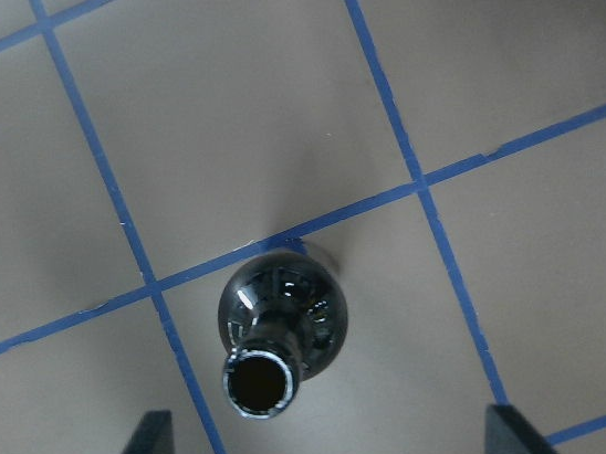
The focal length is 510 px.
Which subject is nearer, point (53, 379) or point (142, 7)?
point (142, 7)

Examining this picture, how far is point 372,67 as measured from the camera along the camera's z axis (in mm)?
414

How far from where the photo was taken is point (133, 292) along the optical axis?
0.436 m

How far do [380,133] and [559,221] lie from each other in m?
0.161

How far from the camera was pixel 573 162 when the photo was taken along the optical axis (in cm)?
41.3

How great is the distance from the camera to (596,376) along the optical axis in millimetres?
424

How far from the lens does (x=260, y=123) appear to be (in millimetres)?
421

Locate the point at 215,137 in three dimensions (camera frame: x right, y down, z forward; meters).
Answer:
(-0.073, -0.074, 0.423)

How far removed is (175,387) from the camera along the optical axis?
441mm

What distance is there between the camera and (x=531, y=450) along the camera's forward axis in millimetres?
120

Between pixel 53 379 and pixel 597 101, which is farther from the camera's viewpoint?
pixel 53 379

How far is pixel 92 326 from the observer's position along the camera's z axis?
44.0 cm

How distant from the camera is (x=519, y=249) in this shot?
42.0cm

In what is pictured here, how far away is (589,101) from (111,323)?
435 mm

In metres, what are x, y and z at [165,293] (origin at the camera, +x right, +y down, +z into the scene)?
(-0.118, 0.057, 0.435)

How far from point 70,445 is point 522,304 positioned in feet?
1.343

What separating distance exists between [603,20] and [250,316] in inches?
14.36

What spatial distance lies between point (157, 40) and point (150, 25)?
0.51 inches

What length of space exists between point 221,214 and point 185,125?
80 mm

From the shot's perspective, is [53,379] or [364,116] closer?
[364,116]

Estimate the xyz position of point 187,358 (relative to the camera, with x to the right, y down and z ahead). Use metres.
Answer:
(-0.100, 0.113, 0.438)
